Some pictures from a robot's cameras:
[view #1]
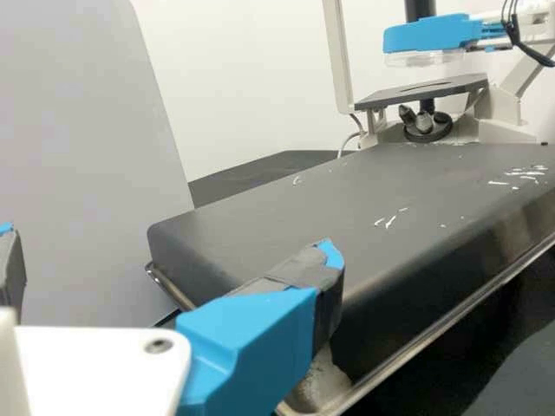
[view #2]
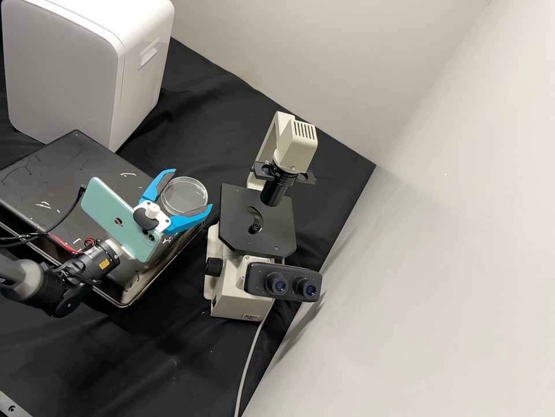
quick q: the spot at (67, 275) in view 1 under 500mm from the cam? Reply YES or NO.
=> YES.
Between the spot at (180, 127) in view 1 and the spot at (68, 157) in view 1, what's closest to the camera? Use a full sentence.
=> Of the spot at (68, 157) in view 1 and the spot at (180, 127) in view 1, the one nearer the lens is the spot at (68, 157) in view 1.
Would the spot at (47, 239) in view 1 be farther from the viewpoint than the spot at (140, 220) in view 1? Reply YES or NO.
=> NO.
